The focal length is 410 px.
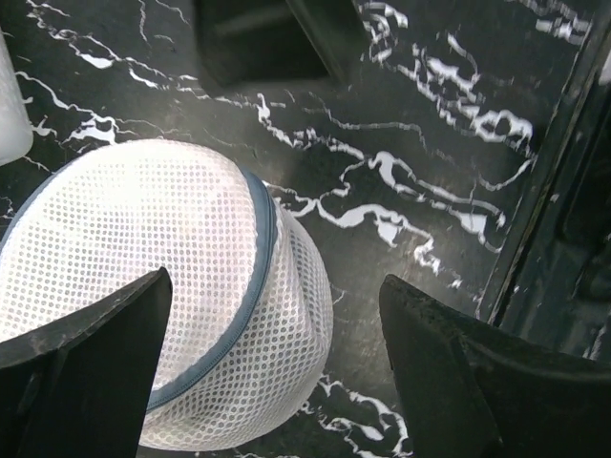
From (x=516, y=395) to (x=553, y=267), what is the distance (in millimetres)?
277

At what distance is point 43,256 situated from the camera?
0.677 ft

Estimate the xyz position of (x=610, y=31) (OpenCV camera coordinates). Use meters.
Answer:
(0.231, -0.150, 0.327)

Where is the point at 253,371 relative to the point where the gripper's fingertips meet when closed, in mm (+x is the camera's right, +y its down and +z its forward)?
(-13, 48, 46)

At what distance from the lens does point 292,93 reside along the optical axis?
1.031 feet

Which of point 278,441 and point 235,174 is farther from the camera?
point 278,441

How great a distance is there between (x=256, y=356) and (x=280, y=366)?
0.54 inches

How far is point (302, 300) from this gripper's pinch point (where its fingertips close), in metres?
0.06

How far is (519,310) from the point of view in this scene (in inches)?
11.71

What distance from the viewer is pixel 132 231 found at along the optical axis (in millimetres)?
209

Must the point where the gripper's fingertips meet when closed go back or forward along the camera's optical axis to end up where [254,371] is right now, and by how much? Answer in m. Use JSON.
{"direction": "forward", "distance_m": 0.046}

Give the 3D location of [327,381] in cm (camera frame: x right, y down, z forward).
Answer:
(1.5, 10.5, 28.6)

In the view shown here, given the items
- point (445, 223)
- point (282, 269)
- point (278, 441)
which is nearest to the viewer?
point (282, 269)

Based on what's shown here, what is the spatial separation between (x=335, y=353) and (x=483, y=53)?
0.25 m

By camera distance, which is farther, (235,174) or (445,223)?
(445,223)

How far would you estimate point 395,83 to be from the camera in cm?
31.8

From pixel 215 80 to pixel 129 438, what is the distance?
12.5 centimetres

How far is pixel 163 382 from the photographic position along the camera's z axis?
0.603 feet

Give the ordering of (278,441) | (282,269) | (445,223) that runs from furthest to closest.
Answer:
(445,223)
(278,441)
(282,269)

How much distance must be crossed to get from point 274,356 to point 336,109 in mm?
195

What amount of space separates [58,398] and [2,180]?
0.30m

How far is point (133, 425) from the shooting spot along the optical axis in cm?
11.2

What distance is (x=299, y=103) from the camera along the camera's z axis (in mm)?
313

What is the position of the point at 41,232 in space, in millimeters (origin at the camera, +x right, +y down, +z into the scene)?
(-140, 2, 209)

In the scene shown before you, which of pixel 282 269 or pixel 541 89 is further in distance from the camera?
pixel 541 89

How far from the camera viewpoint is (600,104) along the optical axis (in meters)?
0.32

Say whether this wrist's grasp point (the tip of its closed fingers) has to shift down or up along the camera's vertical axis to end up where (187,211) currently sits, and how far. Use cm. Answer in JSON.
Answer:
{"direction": "up", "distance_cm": 2.9}
